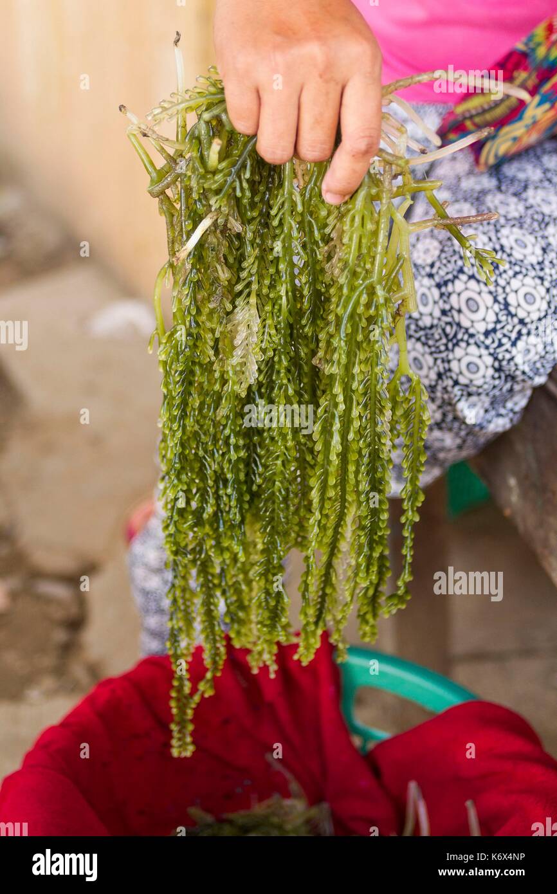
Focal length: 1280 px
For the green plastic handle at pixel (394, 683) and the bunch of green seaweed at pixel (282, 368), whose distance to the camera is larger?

green plastic handle

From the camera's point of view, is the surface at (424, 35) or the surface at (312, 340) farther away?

surface at (424, 35)

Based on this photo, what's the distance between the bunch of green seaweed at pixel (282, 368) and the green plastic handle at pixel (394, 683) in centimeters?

32.1

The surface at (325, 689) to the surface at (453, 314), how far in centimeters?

27.6

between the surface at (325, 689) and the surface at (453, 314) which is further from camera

surface at (325, 689)

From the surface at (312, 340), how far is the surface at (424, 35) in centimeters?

25.4

